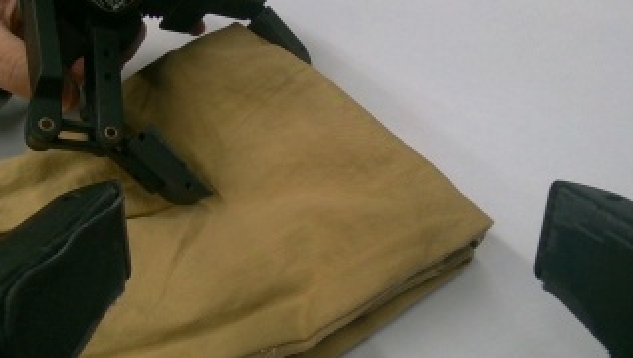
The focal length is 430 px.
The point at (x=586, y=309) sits 8.2 centimeters from the camera.
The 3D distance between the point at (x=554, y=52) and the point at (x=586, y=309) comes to 19.3 centimeters.
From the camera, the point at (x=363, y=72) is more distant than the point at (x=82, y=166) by 4.7 centimeters.
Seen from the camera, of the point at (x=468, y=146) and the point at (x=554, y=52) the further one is the point at (x=554, y=52).
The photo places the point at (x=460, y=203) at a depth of 16.4 centimeters.
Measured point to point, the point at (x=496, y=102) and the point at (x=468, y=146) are 3.3 centimeters apart.
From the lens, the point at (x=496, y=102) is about 21.8 centimeters away.
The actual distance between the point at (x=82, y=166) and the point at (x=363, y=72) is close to 15.6 centimeters.
